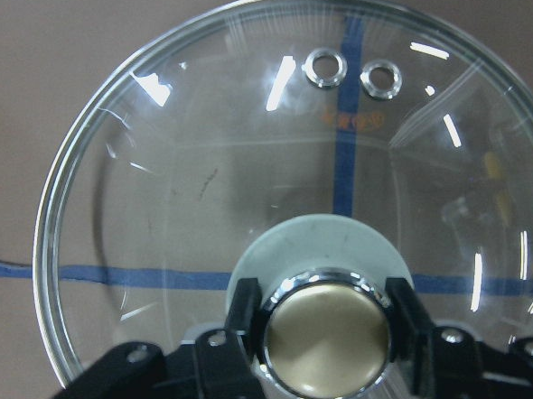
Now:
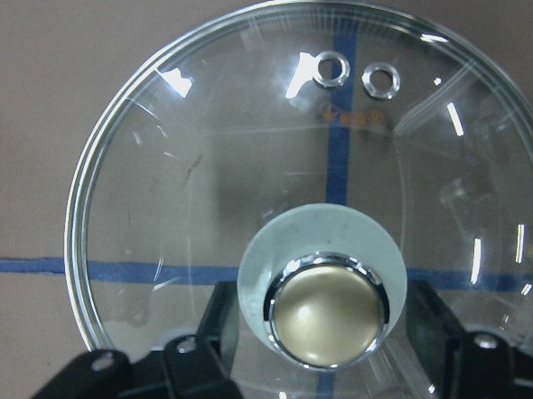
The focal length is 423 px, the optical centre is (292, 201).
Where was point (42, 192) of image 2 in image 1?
[71, 204]
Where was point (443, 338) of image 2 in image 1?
on the gripper
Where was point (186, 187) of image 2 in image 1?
[203, 199]
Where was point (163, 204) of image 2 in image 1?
[181, 214]
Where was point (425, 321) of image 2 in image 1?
on the gripper
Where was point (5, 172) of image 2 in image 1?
[38, 186]
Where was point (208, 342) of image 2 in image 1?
on the gripper
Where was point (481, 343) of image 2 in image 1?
on the gripper
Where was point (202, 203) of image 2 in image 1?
[218, 214]
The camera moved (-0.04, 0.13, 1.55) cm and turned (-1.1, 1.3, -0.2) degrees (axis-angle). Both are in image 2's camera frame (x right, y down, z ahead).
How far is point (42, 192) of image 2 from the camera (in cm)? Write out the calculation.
In image 1: (71, 204)
Lens distortion: small
With the camera's turn undone = (71, 204) rotated by (1.1, -1.3, 0.2) degrees = (59, 195)
Parallax in x = 59 - 42 = 17 px
Pixels from centre = 59 - 292 = -233 px
Depth = (focal length * move right - pixels from centre * move ahead) / parallax = (423 * (-0.04) - (-233) * 1.55) / 17 = (-16.92 - (-361.15)) / 17 = 344.23 / 17 = 20.2 cm
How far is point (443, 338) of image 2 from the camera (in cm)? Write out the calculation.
In image 1: it moves with the camera, so can't triangulate
Estimated depth ≈ 11.9 cm
